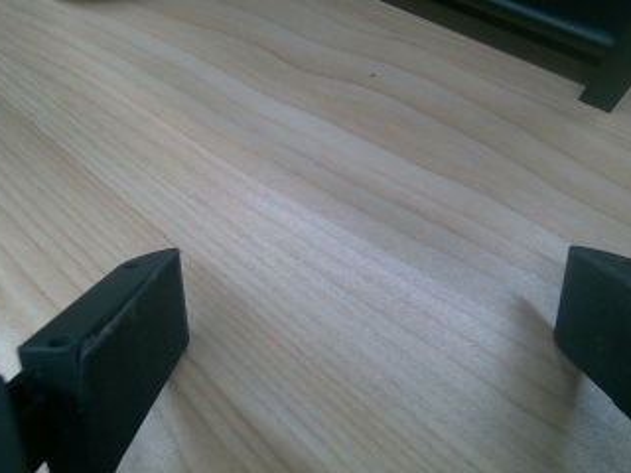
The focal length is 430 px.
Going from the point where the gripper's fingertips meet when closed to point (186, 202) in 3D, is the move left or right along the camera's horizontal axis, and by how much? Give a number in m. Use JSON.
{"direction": "left", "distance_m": 0.042}

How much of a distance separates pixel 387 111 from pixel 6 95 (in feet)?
0.34

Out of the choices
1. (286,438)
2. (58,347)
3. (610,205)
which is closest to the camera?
(58,347)

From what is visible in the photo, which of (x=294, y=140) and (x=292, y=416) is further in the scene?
(x=294, y=140)

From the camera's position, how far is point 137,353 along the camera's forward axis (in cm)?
6.0

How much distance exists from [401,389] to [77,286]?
0.227 feet

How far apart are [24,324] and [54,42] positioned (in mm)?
91

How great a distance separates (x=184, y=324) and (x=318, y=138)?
57 millimetres

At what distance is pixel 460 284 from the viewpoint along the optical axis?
8.9 centimetres

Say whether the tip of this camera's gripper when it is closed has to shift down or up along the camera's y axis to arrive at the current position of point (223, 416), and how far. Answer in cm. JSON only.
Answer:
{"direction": "down", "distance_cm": 2.4}

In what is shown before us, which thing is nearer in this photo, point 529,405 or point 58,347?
point 58,347

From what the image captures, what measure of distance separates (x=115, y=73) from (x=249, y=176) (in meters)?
0.06

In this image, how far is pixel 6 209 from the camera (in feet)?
0.33

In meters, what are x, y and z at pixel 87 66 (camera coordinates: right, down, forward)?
(-0.066, -0.050, 0.126)

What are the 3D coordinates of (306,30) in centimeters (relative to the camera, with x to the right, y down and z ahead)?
(-0.3, -6.3, 13.2)

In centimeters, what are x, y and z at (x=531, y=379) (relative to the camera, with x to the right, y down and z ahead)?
(4.1, 2.7, 7.9)

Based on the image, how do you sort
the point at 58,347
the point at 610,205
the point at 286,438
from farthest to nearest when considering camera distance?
the point at 610,205, the point at 286,438, the point at 58,347

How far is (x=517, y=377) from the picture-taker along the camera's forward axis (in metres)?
0.08

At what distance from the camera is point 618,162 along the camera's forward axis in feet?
0.34

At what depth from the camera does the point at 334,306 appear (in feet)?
0.29

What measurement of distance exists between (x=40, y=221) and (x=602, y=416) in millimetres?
123

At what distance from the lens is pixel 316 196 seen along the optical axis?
10.1 cm

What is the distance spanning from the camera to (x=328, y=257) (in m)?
0.09

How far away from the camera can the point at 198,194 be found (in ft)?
0.34

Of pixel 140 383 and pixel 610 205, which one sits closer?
pixel 140 383

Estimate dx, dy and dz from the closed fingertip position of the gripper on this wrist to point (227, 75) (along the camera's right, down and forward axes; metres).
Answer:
(-0.037, -0.054, 0.010)

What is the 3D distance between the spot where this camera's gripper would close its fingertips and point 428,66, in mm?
62
